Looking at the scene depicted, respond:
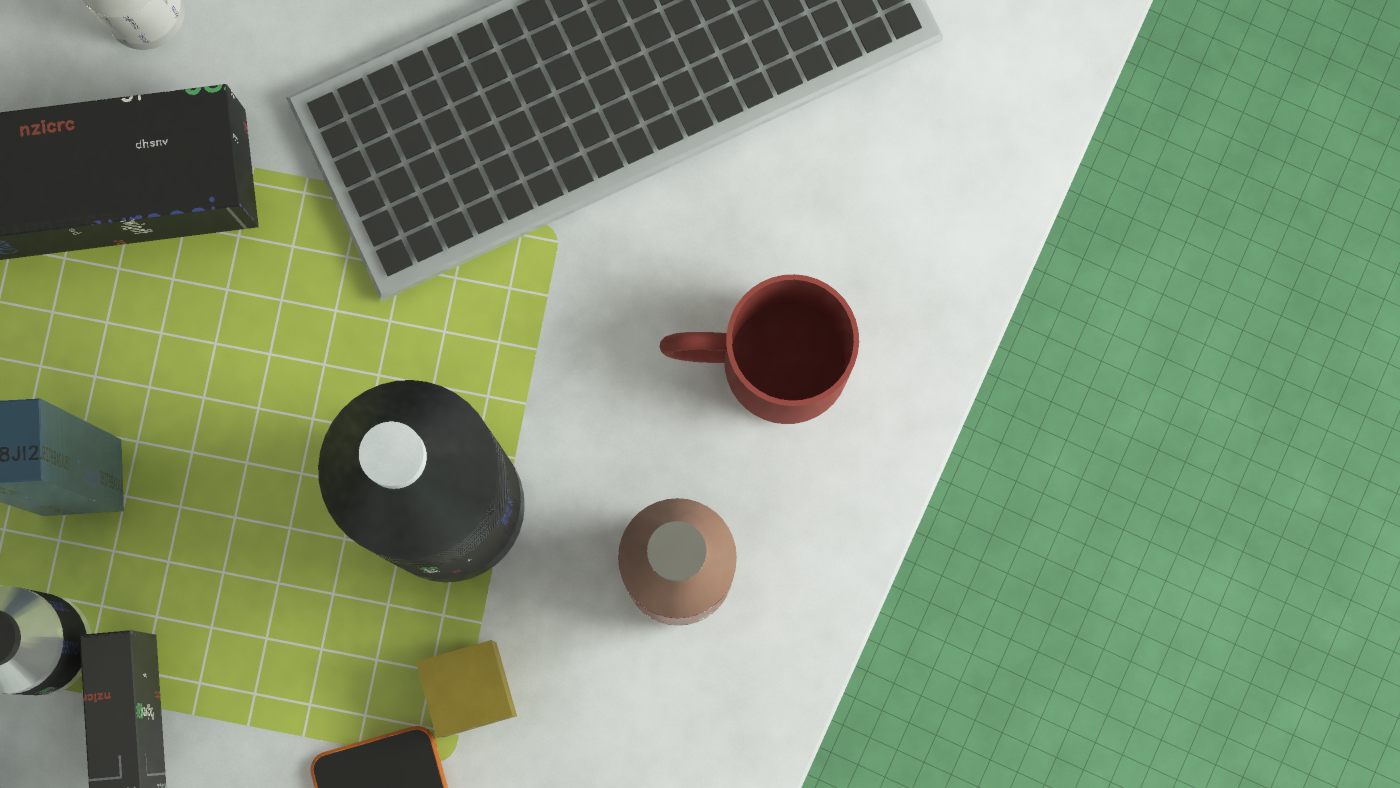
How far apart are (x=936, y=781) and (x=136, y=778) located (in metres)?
0.91

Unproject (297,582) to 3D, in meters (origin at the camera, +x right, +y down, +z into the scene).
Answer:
(-0.229, 0.107, 1.635)

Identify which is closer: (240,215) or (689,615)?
(689,615)

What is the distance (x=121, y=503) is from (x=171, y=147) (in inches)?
8.11

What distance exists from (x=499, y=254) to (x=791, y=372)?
0.18 m

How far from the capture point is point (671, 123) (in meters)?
1.65

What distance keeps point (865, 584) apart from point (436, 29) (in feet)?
1.32

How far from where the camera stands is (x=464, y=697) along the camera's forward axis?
158.5 cm

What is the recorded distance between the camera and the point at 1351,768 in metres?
2.31

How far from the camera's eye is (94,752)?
154.9 centimetres

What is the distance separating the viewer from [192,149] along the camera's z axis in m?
1.59

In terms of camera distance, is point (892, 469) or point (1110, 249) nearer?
point (892, 469)

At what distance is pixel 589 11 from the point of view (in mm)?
1660

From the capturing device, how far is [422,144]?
164.7 centimetres

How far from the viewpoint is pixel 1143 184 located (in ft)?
7.74

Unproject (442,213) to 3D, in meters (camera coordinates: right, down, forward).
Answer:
(-0.147, -0.103, 1.643)

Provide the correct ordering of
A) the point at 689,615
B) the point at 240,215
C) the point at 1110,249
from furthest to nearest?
the point at 1110,249 > the point at 240,215 > the point at 689,615

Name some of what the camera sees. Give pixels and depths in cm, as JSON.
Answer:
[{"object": "keyboard", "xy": [567, 110], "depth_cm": 165.0}]
